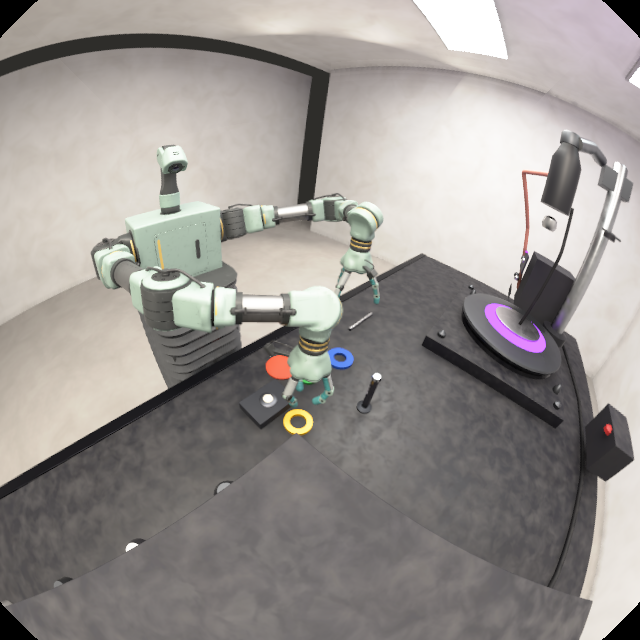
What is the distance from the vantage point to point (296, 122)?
3652 mm

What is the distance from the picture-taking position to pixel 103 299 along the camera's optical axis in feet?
7.057

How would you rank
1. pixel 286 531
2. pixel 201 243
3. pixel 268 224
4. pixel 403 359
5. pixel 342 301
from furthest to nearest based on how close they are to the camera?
pixel 342 301 > pixel 403 359 > pixel 268 224 > pixel 201 243 > pixel 286 531

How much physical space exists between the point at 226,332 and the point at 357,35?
324.1cm

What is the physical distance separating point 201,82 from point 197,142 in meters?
0.929

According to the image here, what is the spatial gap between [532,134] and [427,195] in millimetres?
1648

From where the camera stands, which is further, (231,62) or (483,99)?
(231,62)

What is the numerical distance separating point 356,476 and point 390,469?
0.090m

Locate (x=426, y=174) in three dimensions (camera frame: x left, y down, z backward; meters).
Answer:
(-1.365, -1.865, -2.738)

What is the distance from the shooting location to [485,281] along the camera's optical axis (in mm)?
2792

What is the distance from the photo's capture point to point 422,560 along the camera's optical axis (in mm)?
196

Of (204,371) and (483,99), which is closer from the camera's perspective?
(204,371)

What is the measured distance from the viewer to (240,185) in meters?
3.637

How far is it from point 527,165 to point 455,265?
1.641m

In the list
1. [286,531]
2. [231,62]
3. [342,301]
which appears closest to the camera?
[286,531]

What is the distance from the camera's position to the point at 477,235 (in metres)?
2.642

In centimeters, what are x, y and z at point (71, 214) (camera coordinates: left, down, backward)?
(299.5, -127.1, -186.7)

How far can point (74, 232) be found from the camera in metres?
2.003

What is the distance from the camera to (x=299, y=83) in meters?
3.152

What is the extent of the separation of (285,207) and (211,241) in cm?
28.0

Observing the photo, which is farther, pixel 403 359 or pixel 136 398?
pixel 136 398

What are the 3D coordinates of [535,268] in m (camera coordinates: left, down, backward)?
(-1.187, -0.284, -1.047)

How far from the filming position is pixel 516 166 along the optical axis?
193.7 centimetres
